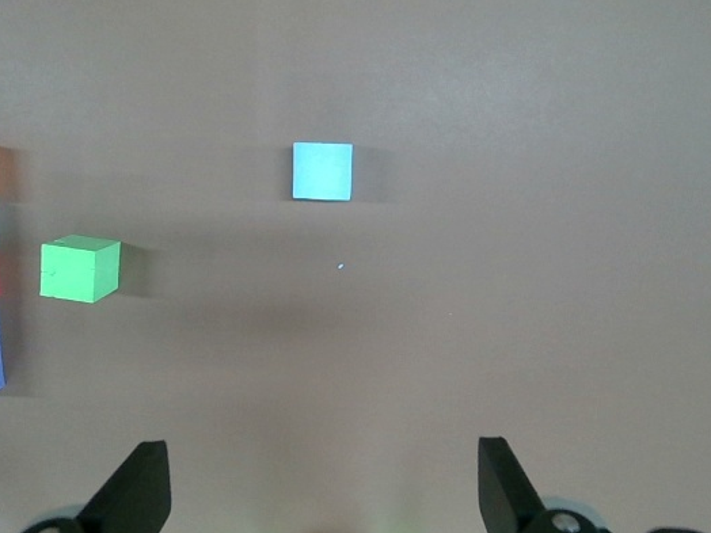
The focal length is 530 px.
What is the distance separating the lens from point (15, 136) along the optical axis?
605 millimetres

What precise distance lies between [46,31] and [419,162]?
44.3cm

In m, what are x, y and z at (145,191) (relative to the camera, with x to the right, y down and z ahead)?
(-0.247, -0.088, 0.616)

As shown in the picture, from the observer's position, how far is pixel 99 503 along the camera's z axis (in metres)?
0.12

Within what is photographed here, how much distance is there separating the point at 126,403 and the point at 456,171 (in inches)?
19.91

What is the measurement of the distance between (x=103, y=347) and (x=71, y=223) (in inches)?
6.30

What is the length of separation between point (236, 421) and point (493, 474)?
0.59 metres

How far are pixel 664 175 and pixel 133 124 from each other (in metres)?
0.61

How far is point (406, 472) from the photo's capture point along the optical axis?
0.69m

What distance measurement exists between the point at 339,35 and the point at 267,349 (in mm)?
378

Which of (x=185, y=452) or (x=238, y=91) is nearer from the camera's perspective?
(x=238, y=91)

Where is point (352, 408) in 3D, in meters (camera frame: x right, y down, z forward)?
(-0.004, 0.181, 0.672)

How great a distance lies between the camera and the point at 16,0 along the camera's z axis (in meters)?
0.57

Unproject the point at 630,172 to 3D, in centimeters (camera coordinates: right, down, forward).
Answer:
(31.8, -10.8, 60.0)

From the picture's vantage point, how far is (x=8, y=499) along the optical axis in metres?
0.71

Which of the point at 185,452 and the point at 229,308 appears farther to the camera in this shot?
the point at 185,452

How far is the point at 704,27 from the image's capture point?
56.4 cm

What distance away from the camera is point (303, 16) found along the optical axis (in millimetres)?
570

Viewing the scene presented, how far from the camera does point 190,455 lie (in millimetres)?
691

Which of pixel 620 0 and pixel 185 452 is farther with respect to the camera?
pixel 185 452

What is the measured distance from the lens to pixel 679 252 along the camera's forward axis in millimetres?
619
